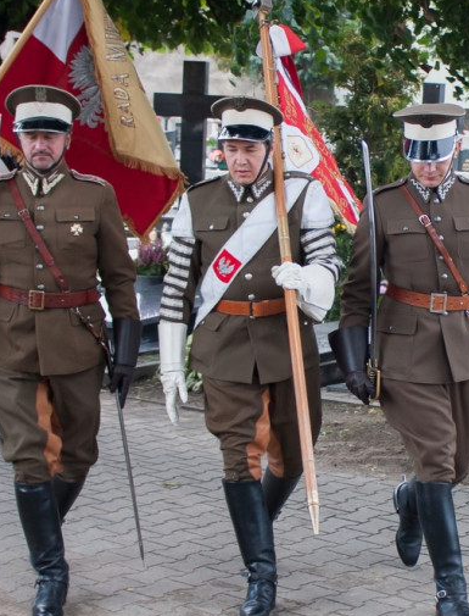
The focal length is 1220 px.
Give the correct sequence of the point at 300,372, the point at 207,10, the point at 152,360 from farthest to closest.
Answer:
the point at 207,10, the point at 152,360, the point at 300,372

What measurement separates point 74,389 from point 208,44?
25.6ft

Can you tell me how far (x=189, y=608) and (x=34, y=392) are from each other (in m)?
1.03

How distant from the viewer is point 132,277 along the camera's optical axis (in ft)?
16.4

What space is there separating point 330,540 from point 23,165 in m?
2.24

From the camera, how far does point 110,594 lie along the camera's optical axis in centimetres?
497

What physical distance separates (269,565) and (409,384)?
0.88m

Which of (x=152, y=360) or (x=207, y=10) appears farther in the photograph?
(x=207, y=10)

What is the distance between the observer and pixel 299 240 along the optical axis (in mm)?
4837

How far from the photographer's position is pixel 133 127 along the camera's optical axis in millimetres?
6092

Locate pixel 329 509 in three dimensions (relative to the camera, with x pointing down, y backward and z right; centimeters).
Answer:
(102, -623, 48)

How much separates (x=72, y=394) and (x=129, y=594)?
85cm

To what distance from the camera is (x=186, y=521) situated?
237 inches

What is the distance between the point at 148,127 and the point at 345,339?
1.86m

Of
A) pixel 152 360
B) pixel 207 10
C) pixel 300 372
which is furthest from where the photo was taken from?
pixel 207 10

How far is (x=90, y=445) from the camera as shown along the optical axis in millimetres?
4959

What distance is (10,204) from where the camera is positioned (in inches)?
192

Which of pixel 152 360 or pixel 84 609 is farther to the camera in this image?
pixel 152 360

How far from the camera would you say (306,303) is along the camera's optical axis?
4670 mm

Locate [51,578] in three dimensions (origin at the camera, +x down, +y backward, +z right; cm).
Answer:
(104, -473, -70)

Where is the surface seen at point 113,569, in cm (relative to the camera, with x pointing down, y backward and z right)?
(112, -529, -52)

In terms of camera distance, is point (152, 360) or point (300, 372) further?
point (152, 360)

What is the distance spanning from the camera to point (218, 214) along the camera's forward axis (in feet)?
16.0
